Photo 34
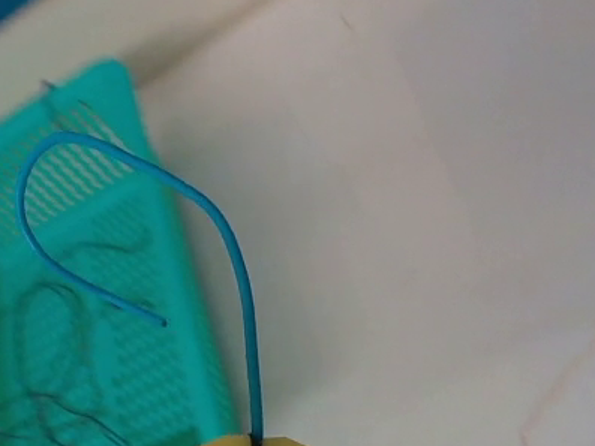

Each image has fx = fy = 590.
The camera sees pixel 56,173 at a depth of 494mm.
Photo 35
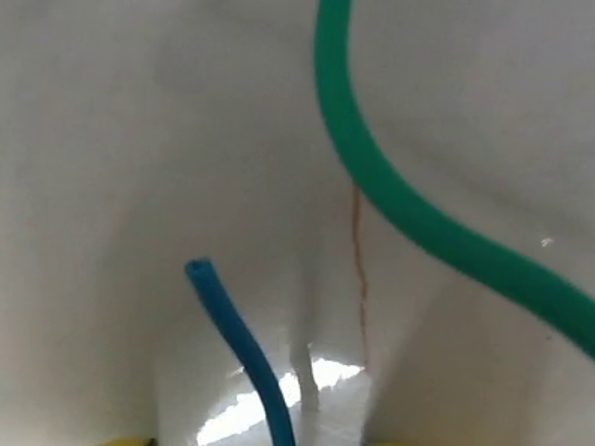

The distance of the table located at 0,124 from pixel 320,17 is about 42mm.
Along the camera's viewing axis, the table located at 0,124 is 72mm out.
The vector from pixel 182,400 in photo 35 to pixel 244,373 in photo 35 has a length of 12mm.
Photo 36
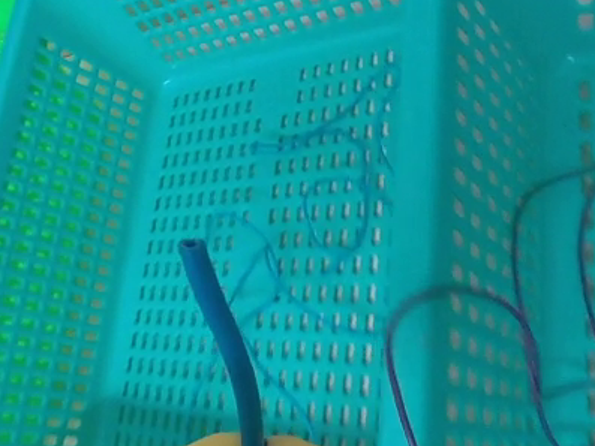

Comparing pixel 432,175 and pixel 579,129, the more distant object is pixel 579,129.
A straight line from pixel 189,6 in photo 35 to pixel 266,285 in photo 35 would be 35mm long.
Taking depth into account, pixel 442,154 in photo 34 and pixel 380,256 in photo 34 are 82mm apart.
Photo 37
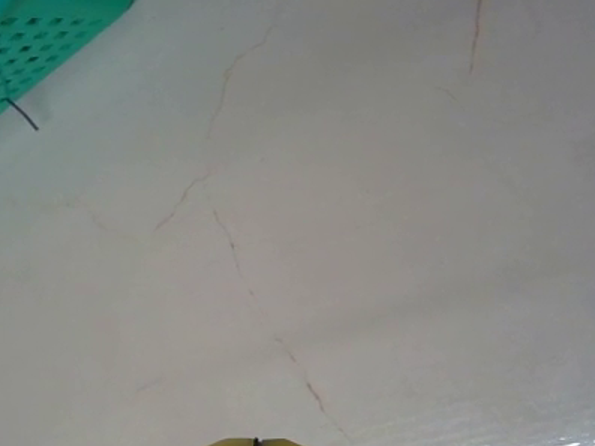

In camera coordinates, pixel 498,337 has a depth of 220mm.
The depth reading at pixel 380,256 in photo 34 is 399mm.
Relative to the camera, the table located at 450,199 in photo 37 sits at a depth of 223mm.
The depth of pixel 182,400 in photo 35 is 87mm.
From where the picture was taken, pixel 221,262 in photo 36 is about 342mm away.
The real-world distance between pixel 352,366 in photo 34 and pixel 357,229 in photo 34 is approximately 95mm.
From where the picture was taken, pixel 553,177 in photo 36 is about 260mm away.
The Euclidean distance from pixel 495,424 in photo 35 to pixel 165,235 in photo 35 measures 53mm.
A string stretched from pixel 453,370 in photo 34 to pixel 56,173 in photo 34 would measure 356mm.
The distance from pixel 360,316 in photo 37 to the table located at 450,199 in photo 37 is 59mm.
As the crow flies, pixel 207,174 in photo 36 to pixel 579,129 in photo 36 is 207mm.
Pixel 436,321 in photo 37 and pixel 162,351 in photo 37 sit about 139mm from each other.
